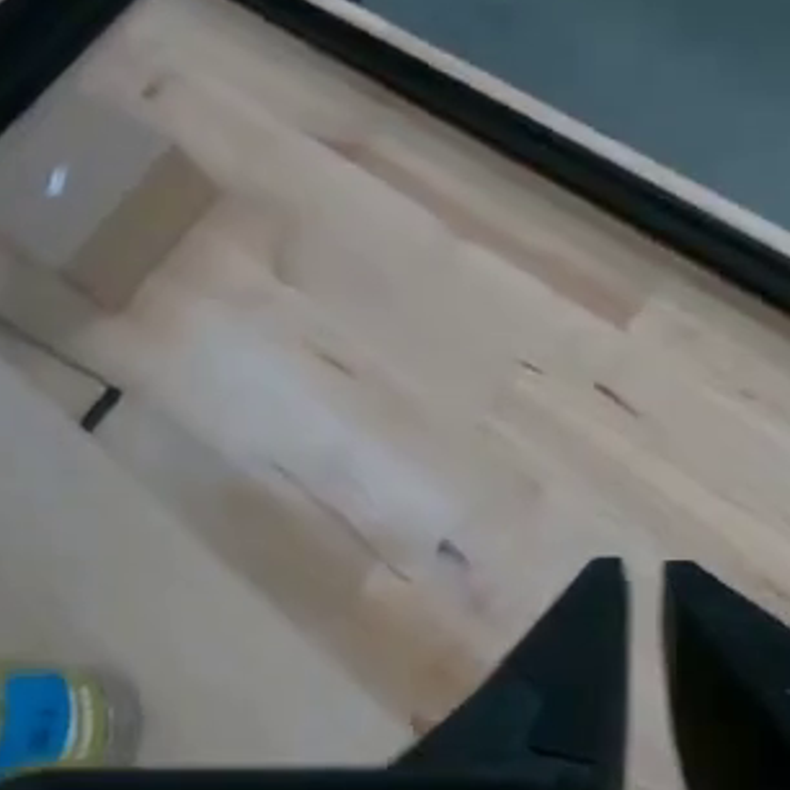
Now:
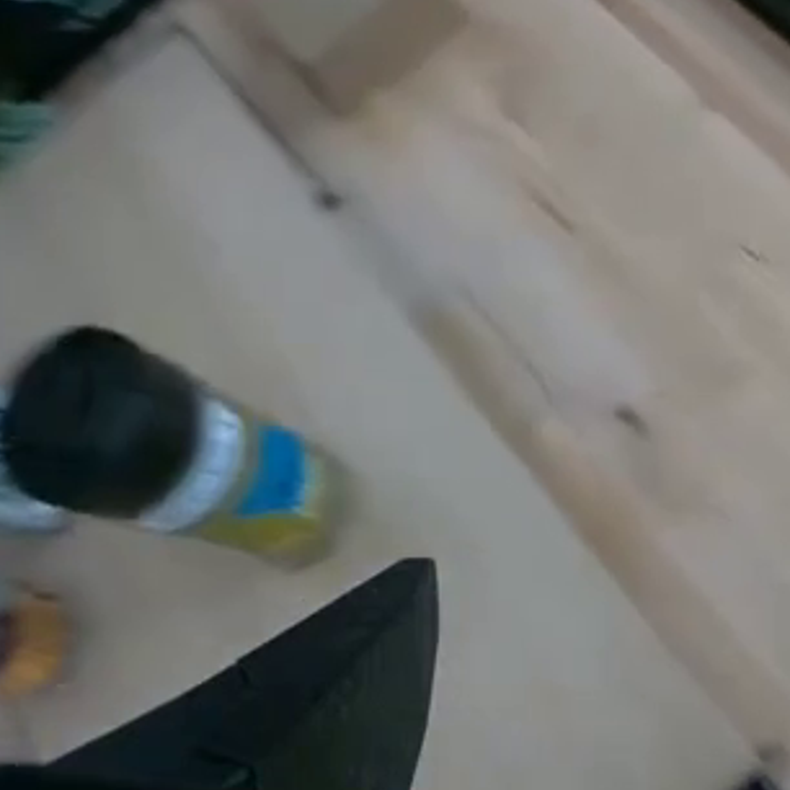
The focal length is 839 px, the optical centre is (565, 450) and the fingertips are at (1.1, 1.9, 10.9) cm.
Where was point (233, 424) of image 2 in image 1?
out of view
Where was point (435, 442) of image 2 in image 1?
[218, 641]
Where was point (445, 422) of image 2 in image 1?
[225, 617]
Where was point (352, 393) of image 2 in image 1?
[127, 609]
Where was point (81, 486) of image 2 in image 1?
out of view
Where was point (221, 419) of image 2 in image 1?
out of view
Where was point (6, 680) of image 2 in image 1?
out of view
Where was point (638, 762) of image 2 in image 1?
out of view
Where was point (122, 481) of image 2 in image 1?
out of view
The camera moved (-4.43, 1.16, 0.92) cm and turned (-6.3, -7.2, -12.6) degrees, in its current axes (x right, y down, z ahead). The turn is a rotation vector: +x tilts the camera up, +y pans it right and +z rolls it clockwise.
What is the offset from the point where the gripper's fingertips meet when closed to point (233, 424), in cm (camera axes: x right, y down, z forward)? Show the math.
Same point in image 1: out of view, so can't triangulate
Depth ≈ 22.3 cm
Right of the camera = (x - centre x) · depth / focal length = (233 - 565) · 22.3 / 839 = -8.8 cm
Down from the camera = (y - centre y) · depth / focal length = (424 - 450) · 22.3 / 839 = -0.7 cm
From the fingertips = (right, down, depth) - fingertips = (-8.8, -0.7, 22.3) - (1.1, 1.9, 10.9) = (-9.9, -2.6, 11.4) cm
Would the fingertips close on that exact spot? no
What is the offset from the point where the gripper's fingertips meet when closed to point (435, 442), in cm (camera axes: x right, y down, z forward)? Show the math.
Same point in image 1: (218, 641)
Lens distortion: small
Corrected for the turn = (218, 641) rotated by (6.3, 7.2, 12.6) degrees = (318, 476)
Disparity in x = 318 - 435 = -117 px
Pixels from centre = 318 - 565 = -247 px
Depth = (focal length · move right - pixels from centre · move ahead) / disparity = (839 · (-4.43) - (-247) · 0.92) / (-117) = (-3716.77 - (-227.24)) / (-117) = -3489.53 / (-117) = 29.8 cm
Right of the camera = (x - centre x) · depth / focal length = (435 - 565) · 29.8 / 839 = -4.6 cm
Down from the camera = (y - centre y) · depth / focal length = (442 - 450) · 29.8 / 839 = -0.3 cm
From the fingertips = (right, down, depth) - fingertips = (-4.6, -0.3, 29.8) - (1.1, 1.9, 10.9) = (-5.7, -2.2, 18.9) cm
Would the fingertips close on that exact spot? no
